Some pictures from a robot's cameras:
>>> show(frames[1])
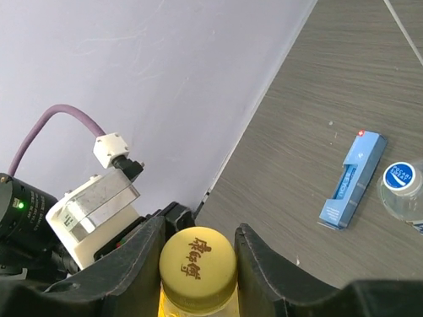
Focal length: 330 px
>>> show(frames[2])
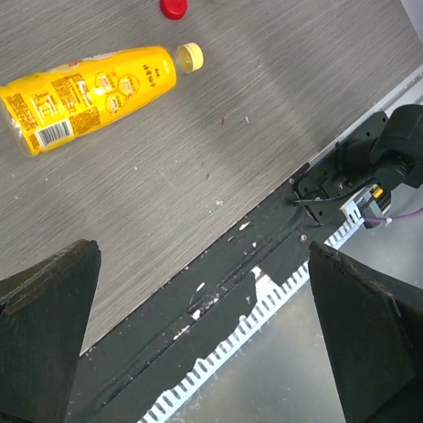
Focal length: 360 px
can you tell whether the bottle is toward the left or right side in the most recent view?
Left.
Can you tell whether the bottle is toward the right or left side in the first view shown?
Right.
